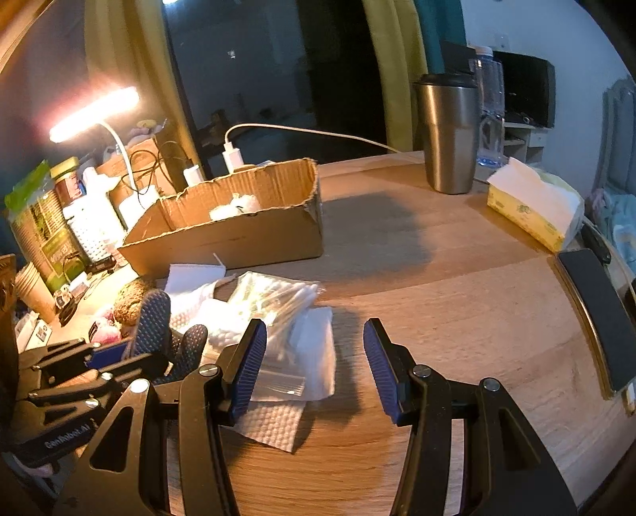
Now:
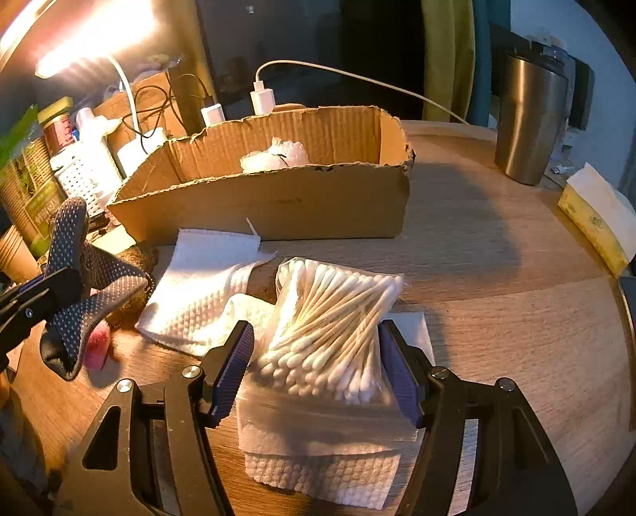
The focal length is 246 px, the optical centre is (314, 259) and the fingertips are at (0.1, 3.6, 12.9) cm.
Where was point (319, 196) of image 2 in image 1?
[255, 233]
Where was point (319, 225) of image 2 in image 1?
[262, 253]
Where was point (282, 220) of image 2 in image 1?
[236, 252]
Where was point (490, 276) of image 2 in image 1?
[393, 275]
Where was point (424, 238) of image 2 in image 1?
[341, 254]
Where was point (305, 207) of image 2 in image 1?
[249, 242]
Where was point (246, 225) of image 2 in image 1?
[214, 258]
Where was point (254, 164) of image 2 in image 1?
[218, 214]
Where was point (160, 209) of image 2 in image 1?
[155, 250]
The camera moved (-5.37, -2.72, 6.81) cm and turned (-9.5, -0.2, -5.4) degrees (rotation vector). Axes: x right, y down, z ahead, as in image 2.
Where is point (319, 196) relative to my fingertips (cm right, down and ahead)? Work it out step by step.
In image 1: (255, 233)
Lens distortion: small
Corrected for the turn = (255, 233) rotated by (9.5, 0.2, 5.4) degrees = (259, 185)
Disparity in x = 259 - 319 = -60 px
Pixels from centre = 259 - 314 = -55 px
Depth = (focal length * move right - pixels from centre * move ahead) / disparity = (246 * (-5.37) - (-55) * 6.81) / (-60) = (-1321.02 - (-374.55)) / (-60) = -946.47 / (-60) = 15.8 cm
Right of the camera: about 0.3 cm
Down from the camera: about -4.2 cm
Offset = (right, down, depth) - fingertips = (0.3, -4.2, 15.8) - (0.1, 3.6, 12.9) = (0.2, -7.8, 2.9) cm
If I closed now, would that point be between the fingertips? no
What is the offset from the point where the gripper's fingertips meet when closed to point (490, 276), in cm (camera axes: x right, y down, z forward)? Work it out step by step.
In image 1: (393, 275)
Lens distortion: too large to triangulate
Estimated depth: about 14.4 cm
Right of the camera: about 12.7 cm
Down from the camera: about 1.2 cm
Offset = (right, down, depth) - fingertips = (12.7, 1.2, 14.4) - (0.1, 3.6, 12.9) = (12.6, -2.4, 1.5) cm
If I closed now, would that point be between the fingertips? no
